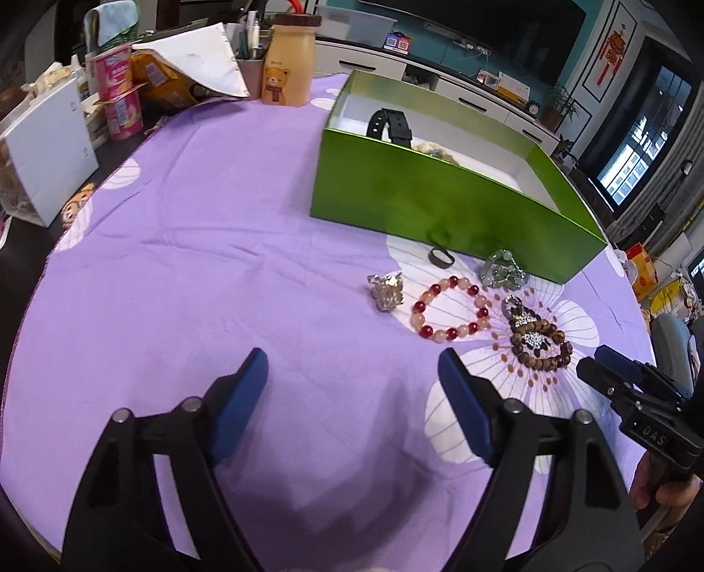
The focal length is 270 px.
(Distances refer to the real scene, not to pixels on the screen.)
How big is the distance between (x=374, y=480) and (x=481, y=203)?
0.18m

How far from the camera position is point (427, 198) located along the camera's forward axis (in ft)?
0.56

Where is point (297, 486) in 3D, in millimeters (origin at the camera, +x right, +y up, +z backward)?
(-27, -101, -101)

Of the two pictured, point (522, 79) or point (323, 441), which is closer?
point (323, 441)

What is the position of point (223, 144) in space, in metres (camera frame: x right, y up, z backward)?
(-0.132, 0.138, -0.230)

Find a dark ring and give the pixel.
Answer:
[441, 256]

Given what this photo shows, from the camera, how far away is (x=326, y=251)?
0.18m

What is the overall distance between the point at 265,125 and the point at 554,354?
379 mm

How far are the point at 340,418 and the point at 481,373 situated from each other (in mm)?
97

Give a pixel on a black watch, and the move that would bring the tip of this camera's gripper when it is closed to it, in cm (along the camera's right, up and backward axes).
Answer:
[392, 126], offset (3.3, 16.0, -6.4)

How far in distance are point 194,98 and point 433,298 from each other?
0.39 m

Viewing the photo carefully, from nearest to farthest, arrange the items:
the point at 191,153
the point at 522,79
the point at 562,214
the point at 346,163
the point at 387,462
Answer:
1. the point at 387,462
2. the point at 346,163
3. the point at 191,153
4. the point at 562,214
5. the point at 522,79

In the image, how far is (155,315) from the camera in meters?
0.13

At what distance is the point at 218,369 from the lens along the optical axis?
0.12m

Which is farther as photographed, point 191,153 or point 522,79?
point 522,79

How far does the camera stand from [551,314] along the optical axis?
0.20 meters

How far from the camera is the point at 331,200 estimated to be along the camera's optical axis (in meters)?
0.18

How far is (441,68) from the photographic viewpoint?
133.0 cm

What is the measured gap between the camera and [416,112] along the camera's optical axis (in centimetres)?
29.3
